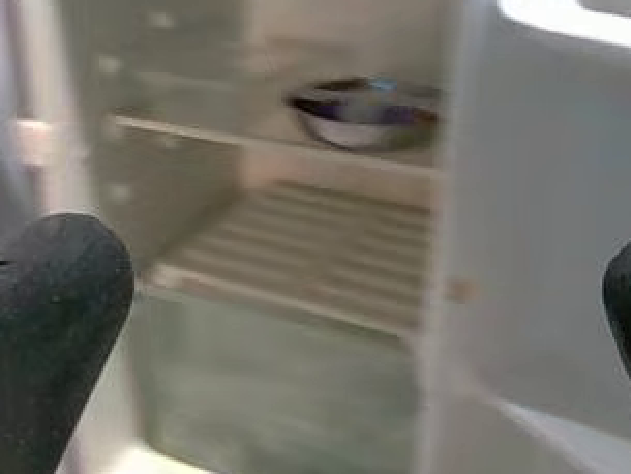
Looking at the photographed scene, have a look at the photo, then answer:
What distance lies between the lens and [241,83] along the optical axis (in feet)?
2.809

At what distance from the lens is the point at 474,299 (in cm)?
44.4

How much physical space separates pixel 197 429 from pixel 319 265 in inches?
9.16

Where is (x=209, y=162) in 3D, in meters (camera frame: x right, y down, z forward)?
(-0.126, -0.089, 0.986)

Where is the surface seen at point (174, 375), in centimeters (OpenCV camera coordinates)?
(-15.1, 14.7, 89.5)

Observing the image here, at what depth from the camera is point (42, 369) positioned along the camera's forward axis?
0.079m

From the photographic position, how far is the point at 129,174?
0.860 metres

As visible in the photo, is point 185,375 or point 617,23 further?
point 185,375

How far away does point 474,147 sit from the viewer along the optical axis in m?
0.409

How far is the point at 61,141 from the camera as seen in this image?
29.89 inches

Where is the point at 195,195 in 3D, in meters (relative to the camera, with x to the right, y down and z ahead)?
(-0.140, -0.049, 0.970)

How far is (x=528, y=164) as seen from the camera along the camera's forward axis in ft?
1.306

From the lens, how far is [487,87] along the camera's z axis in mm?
388

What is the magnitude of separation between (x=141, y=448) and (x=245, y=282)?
270 millimetres

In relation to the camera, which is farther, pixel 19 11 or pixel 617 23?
pixel 19 11

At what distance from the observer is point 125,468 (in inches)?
37.19

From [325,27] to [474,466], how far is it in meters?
0.583

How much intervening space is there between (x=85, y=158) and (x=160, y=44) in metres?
0.154

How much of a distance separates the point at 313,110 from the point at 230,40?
286 millimetres

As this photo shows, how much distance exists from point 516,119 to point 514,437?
0.174m
